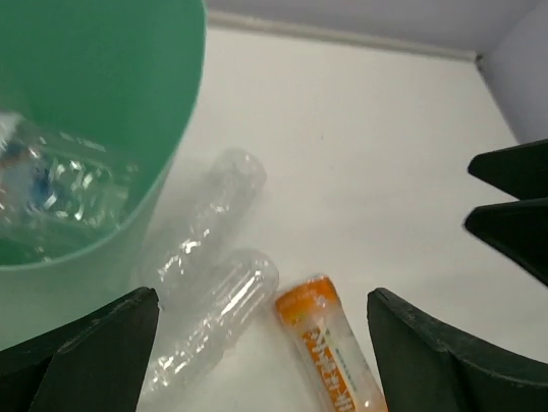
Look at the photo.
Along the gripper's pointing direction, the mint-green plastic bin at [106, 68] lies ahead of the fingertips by 195 mm.
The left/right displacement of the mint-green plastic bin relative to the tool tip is 116 mm left.
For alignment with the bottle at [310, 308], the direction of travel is right.
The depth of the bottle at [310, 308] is 395 mm.
